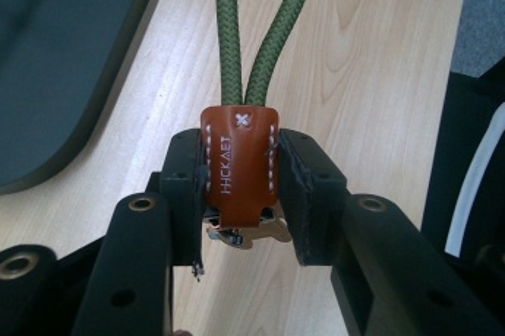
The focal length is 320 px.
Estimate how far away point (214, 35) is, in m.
0.266
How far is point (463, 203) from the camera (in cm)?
32.9
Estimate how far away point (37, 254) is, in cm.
6.2
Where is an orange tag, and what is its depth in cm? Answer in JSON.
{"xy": [239, 127], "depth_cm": 10.1}
